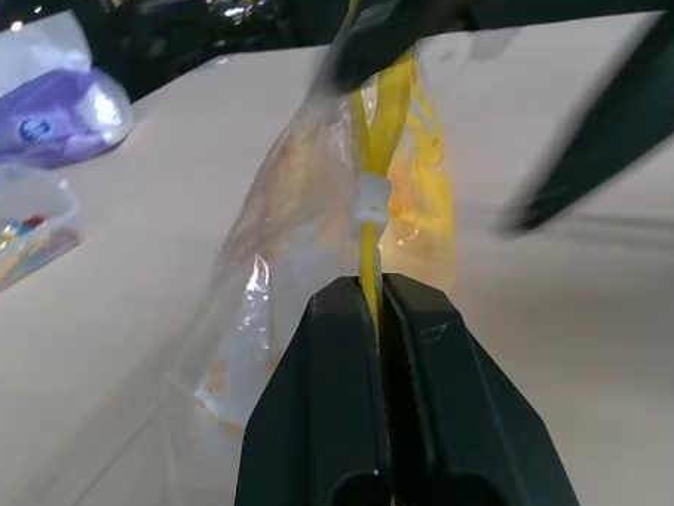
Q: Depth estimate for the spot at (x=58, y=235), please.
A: Close to 37.3 centimetres.
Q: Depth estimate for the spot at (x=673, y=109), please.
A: Close to 10.1 centimetres.
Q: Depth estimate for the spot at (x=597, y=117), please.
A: Close to 10.1 centimetres.
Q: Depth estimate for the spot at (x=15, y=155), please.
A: Close to 50.9 centimetres.
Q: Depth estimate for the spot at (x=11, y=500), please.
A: Close to 20.1 centimetres.
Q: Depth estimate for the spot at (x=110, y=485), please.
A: Close to 19.7 centimetres.
